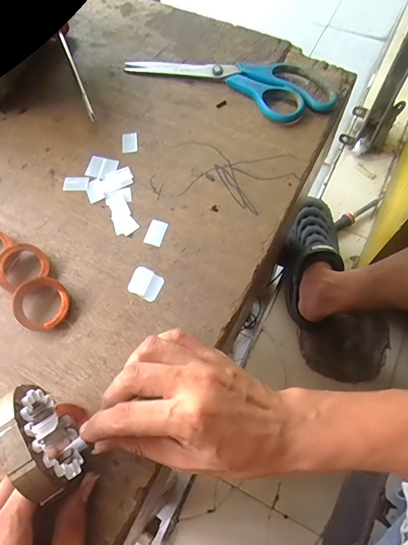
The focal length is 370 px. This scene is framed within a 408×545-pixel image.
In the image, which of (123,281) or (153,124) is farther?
(153,124)

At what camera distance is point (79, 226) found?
349 millimetres

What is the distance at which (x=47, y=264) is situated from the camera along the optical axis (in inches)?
12.74

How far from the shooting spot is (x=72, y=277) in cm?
32.9

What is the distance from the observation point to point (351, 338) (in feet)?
2.576

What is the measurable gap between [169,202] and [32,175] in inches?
5.72

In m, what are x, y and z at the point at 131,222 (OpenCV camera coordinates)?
(-0.068, -0.047, 0.346)

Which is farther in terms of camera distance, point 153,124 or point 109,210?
point 153,124

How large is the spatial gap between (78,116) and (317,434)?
385 millimetres

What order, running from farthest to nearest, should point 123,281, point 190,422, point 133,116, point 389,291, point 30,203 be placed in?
point 389,291
point 133,116
point 30,203
point 123,281
point 190,422

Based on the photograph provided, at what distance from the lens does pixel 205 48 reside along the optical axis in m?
0.436

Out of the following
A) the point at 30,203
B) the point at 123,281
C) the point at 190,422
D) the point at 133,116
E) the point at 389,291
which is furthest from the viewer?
the point at 389,291

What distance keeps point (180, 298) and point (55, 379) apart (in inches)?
4.72

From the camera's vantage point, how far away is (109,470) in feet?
0.883

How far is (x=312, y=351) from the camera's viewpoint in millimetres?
766

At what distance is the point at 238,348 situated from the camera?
950 mm

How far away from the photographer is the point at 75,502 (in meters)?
0.239

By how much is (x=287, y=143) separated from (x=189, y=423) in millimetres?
282

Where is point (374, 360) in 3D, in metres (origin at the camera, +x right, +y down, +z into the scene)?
(0.345, 0.178, 0.745)

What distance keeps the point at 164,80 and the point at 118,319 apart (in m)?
0.278

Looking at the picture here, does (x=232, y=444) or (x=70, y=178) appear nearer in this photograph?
(x=232, y=444)

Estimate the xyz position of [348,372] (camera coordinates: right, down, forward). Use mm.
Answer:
(292, 201, 740)

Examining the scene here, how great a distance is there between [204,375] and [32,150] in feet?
0.996
